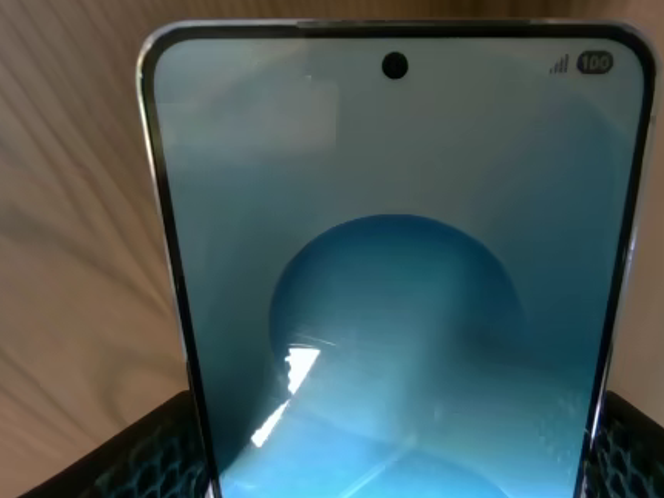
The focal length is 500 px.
### the depth at the point at column 261, row 6?
Approx. 0.181 metres.

### how much deeper in the frame is the point at column 649, row 211 than the point at column 321, row 475
Approx. 0.245 metres.

### how far away is the point at column 546, row 363 from the camera in this shot
Approx. 0.081 metres.

### What's the depth of the point at column 576, row 298 in this frame?
Approx. 0.076 metres.

### Could you check if the point at column 410, row 400 is closer to the camera than 0.05 metres? (Y/N)
N.

### Report the depth value at the point at column 518, row 3.
Approx. 0.207 metres.

### Q: distance between the point at column 410, row 400 and the point at column 546, row 363?
Approx. 0.024 metres.

